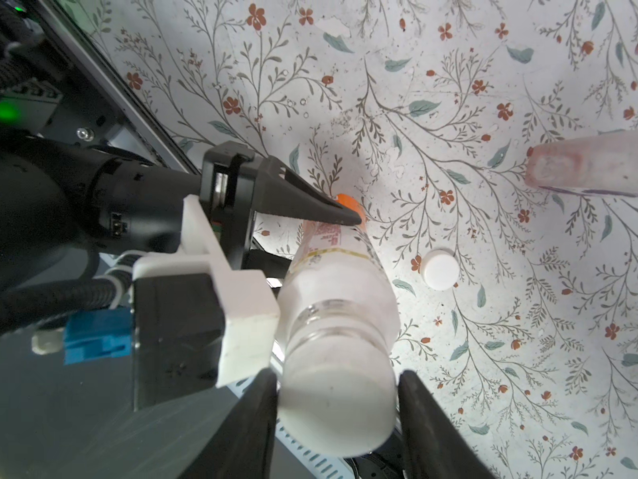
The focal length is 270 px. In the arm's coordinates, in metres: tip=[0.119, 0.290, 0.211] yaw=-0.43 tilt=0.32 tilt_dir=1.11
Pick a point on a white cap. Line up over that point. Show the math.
White cap: at (336, 410)
Going straight down, the gripper lands at: (338, 387)
Offset right in the picture: about 0.000 m
Offset up in the picture: about -0.001 m
Picture right, in the arm's axes = (cos(yaw), sin(yaw)) = (cos(-0.43), sin(-0.43)) = (0.909, -0.417)
Picture up, in the arm's axes = (-sin(yaw), cos(yaw)) = (0.417, 0.909)
Move = offset right * picture right + offset up * picture up = 0.000 * (0.909, -0.417) + (-0.001) * (0.417, 0.909) = (0.000, -0.001) m
Goal = tip + move = (0.119, 0.290) + (0.000, -0.001) = (0.119, 0.289) m
Distance to move = sqrt(0.000^2 + (-0.001)^2) = 0.001 m
Lined up before moving (within 0.02 m)? 0.001 < 0.02, so yes
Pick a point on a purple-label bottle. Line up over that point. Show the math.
Purple-label bottle: at (620, 166)
Going straight down, the gripper lands at: (338, 387)
Offset right in the picture: about 0.194 m
Offset up in the picture: about 0.081 m
Picture right, in the arm's axes = (cos(yaw), sin(yaw)) = (cos(-0.43), sin(-0.43)) = (0.909, -0.417)
Picture up, in the arm's axes = (-sin(yaw), cos(yaw)) = (0.417, 0.909)
Move = offset right * picture right + offset up * picture up = 0.194 * (0.909, -0.417) + 0.081 * (0.417, 0.909) = (0.210, -0.007) m
Goal = tip + move = (0.119, 0.290) + (0.210, -0.007) = (0.329, 0.283) m
Distance to move = sqrt(0.210^2 + (-0.007)^2) = 0.210 m
Lined up before moving (within 0.02 m)? 0.210 >= 0.02, so no
